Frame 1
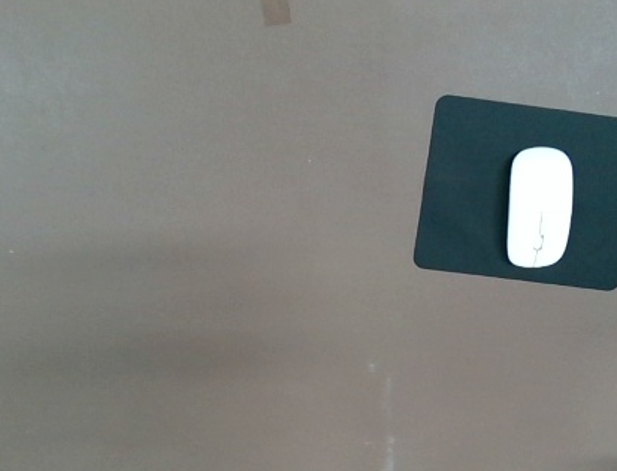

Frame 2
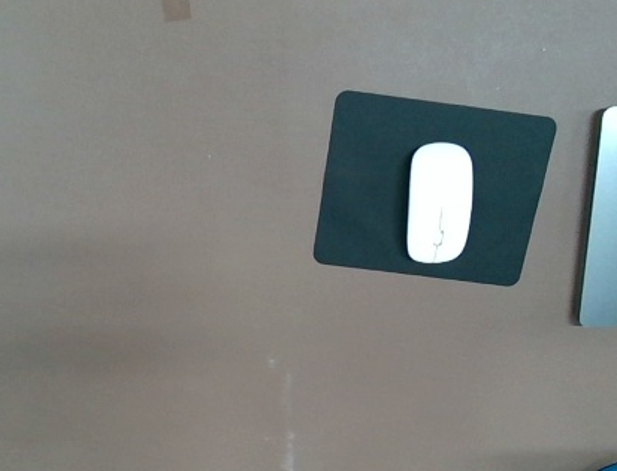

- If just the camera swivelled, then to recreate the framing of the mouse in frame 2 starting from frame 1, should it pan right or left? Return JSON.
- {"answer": "right"}
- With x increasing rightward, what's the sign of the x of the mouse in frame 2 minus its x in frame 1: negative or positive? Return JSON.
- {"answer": "negative"}
